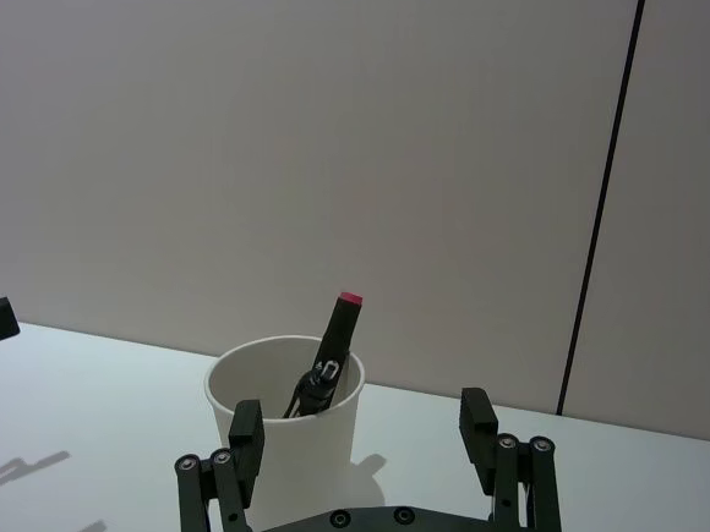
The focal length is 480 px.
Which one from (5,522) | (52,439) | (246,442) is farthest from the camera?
(52,439)

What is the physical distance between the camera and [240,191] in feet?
1.40

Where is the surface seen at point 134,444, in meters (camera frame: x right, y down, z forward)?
(-0.176, 0.142, 0.377)

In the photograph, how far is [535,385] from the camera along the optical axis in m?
0.42

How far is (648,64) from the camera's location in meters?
0.31

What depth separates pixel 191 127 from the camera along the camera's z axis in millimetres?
416

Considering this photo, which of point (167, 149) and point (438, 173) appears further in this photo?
point (167, 149)

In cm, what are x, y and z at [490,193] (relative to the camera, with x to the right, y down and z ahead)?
(10.3, -5.5, 36.9)

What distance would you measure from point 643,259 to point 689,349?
0.08m

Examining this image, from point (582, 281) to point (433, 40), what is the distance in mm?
212

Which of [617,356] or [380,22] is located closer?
[380,22]

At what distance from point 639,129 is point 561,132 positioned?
4.9cm

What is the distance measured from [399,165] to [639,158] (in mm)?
168

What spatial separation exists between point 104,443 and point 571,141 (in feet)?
1.38

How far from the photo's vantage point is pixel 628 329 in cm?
37.8

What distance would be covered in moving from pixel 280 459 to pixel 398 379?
0.735 feet

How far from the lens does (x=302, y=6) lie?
1.175ft

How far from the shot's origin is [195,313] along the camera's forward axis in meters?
0.48

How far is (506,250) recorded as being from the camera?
1.250 feet

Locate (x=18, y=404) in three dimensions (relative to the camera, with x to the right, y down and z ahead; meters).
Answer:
(-0.299, 0.123, 0.419)

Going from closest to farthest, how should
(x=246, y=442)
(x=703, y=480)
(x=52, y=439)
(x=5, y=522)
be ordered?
(x=246, y=442) < (x=5, y=522) < (x=703, y=480) < (x=52, y=439)

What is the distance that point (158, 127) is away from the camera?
42.5cm

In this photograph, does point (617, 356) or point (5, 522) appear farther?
point (617, 356)
